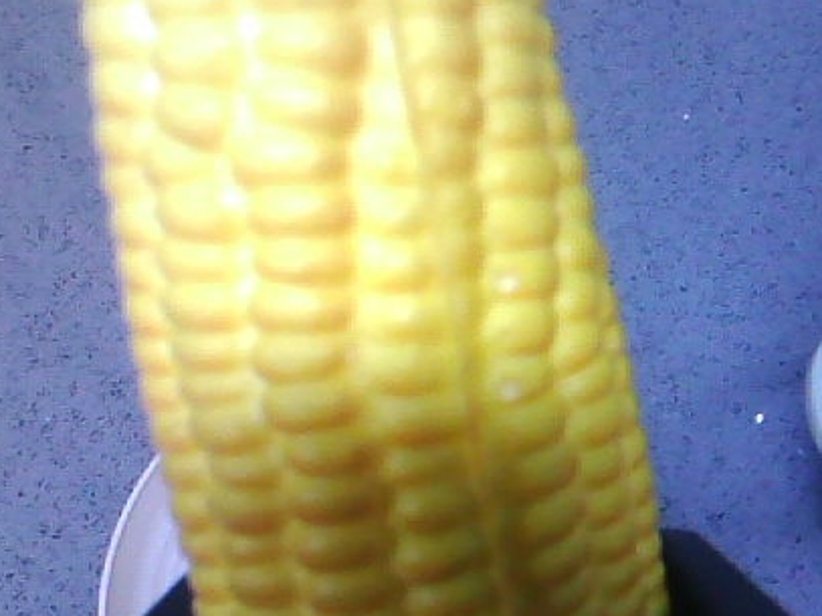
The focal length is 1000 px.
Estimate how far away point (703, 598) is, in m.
0.096
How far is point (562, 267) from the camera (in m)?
0.086
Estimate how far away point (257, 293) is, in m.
0.077
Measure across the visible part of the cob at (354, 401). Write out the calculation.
Real span: about 4.3 cm
Opposite edges: (153, 438), (626, 352)
Span in pixels = sqrt((626 - 153)^2 + (438 - 352)^2) = 481 px
